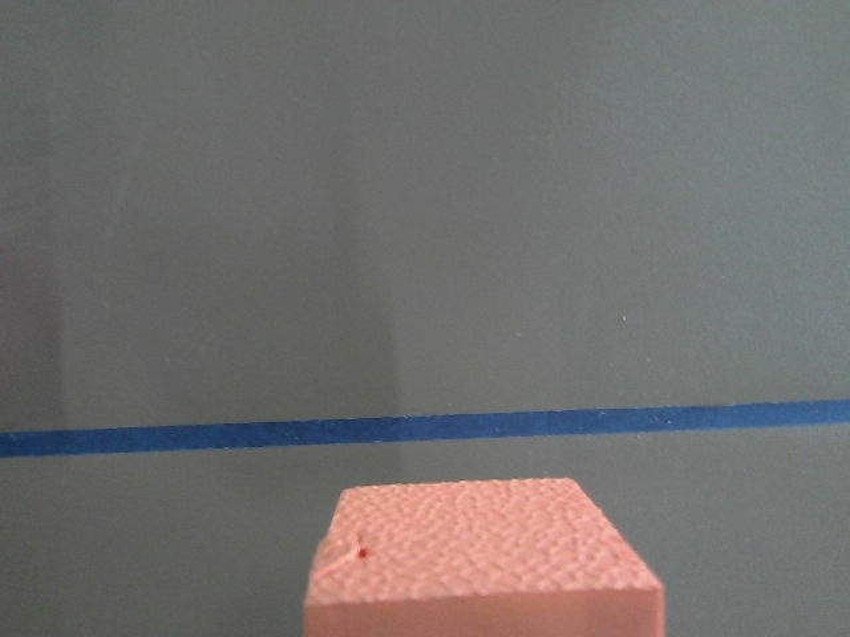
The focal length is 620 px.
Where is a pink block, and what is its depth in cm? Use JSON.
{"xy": [494, 558], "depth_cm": 11.0}
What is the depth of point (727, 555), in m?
0.250
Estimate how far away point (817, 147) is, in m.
0.257
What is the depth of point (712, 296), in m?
0.253
